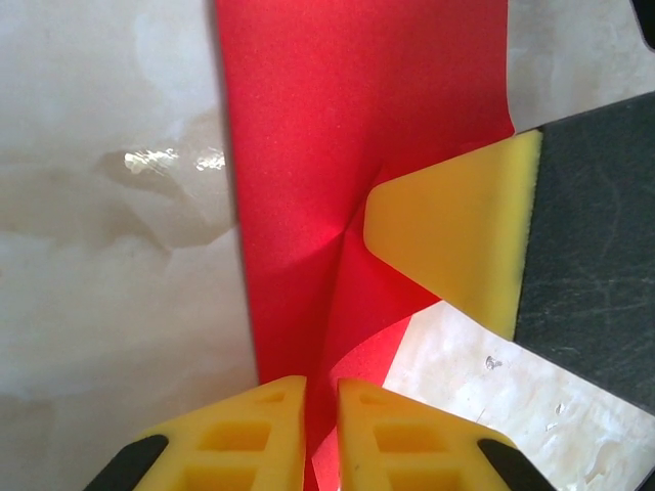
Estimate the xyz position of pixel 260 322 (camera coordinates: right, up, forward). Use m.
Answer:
(-0.014, -0.017, 0.093)

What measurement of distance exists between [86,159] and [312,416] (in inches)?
2.76

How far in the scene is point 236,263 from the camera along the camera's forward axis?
8.8cm

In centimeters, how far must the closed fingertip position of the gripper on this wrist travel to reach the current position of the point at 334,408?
0.5

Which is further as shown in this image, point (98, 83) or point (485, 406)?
point (485, 406)

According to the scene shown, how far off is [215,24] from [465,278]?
0.215 feet

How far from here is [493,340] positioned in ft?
0.504

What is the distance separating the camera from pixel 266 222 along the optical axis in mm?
89

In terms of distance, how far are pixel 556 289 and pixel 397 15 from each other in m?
0.075

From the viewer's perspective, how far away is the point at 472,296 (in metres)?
0.067

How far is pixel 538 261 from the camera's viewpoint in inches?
2.39

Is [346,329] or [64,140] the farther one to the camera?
[346,329]

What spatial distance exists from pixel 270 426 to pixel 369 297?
0.046 meters

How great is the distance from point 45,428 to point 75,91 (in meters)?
0.060

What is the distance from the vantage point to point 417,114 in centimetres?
10.8

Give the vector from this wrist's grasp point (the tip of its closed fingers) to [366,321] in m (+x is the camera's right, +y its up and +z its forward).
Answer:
(0.011, 0.015, 0.012)

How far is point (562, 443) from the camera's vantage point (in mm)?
216

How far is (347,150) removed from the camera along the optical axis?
9.7 cm

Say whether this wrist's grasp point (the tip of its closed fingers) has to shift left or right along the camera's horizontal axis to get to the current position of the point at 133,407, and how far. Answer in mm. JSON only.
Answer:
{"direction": "left", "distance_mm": 39}

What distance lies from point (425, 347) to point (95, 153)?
107mm

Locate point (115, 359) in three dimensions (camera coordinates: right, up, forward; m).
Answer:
(-0.040, -0.021, 0.077)

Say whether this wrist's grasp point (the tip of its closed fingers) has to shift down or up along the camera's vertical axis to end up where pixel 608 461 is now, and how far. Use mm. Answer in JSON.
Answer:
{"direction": "down", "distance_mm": 110}

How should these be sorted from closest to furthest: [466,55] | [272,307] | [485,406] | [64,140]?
[64,140] < [272,307] < [466,55] < [485,406]

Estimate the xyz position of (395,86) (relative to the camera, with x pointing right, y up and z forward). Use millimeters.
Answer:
(19, 41, 102)

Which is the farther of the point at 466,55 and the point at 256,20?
the point at 466,55

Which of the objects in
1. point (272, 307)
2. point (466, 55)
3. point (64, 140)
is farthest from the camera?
point (466, 55)

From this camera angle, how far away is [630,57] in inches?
6.78
